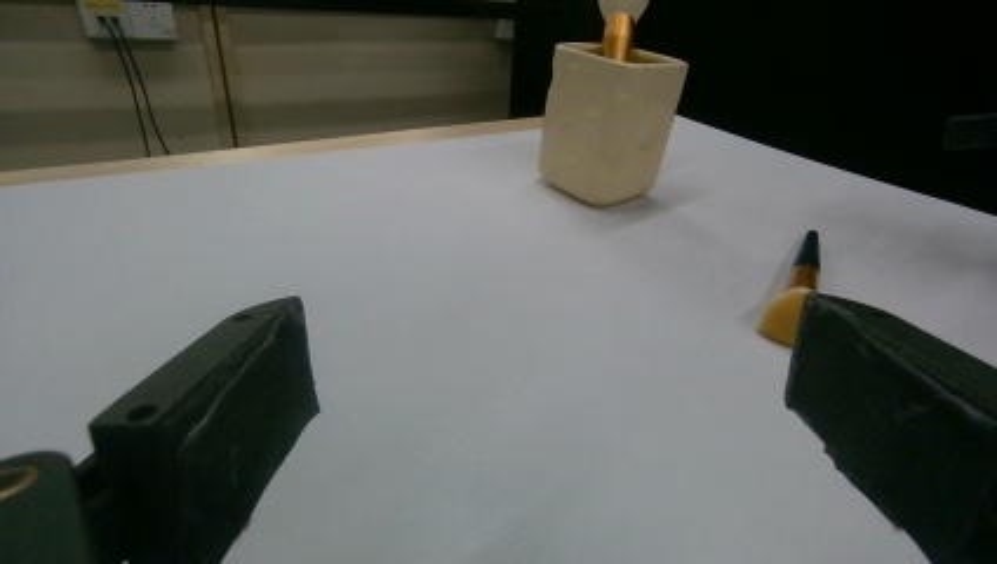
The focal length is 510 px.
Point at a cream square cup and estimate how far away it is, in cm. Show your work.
Location: (610, 97)
Edges: (592, 203), (620, 62)
Apparent size = sqrt((620 - 592)^2 + (203 - 62)^2) = 144 px
Actual size ≈ 10.2 cm
Depth = focal length * actual size / apparent size = 510 * 10.2 / 144 = 36.1 cm
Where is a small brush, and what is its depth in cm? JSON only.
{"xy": [779, 318], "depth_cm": 27.5}
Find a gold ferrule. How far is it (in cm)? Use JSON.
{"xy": [617, 36], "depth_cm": 37.2}
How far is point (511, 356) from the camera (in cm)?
24.4
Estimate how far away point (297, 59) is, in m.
1.411
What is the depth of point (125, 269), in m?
0.268
